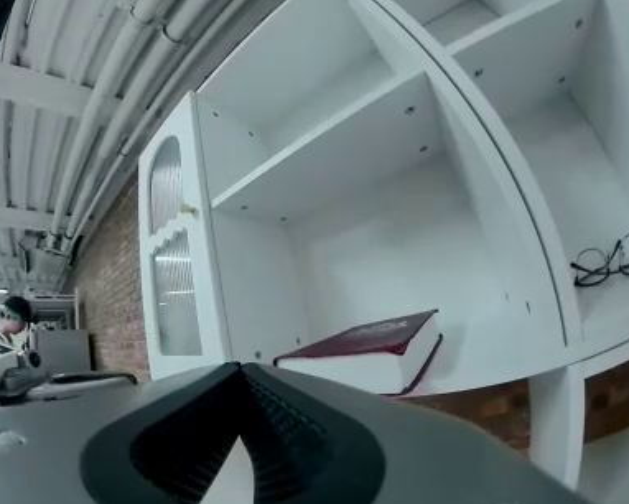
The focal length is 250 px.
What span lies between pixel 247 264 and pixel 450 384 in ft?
1.190

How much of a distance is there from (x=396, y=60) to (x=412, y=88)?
0.170m

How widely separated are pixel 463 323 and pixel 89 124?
1708 mm

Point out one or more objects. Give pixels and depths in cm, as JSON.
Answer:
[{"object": "book", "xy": [364, 351], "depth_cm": 23.6}]

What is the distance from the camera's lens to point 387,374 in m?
0.219

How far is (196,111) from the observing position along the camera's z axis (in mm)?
472

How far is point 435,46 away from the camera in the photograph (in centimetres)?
23.7

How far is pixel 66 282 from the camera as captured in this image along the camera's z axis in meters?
2.716

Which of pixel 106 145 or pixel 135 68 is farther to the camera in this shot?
pixel 106 145

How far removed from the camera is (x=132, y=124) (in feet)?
3.621

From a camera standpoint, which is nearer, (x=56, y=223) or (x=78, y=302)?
(x=56, y=223)

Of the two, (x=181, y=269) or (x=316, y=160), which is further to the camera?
(x=181, y=269)

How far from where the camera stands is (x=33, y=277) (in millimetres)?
2425

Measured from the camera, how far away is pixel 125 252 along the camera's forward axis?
4.387 ft

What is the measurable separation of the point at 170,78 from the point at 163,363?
1.252 m

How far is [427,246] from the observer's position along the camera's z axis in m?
0.463

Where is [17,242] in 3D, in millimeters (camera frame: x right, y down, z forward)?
(-3788, -101, 1790)

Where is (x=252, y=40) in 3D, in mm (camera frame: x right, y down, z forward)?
(-102, -434, 405)
